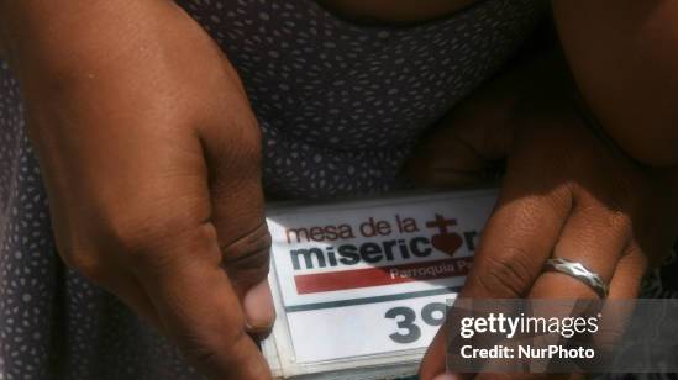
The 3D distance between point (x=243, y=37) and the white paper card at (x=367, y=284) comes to 82 millimeters.
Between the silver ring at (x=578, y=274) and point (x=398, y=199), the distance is 65 millimeters.
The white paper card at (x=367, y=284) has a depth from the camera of 433 millimeters.
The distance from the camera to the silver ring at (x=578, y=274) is 420 millimeters.
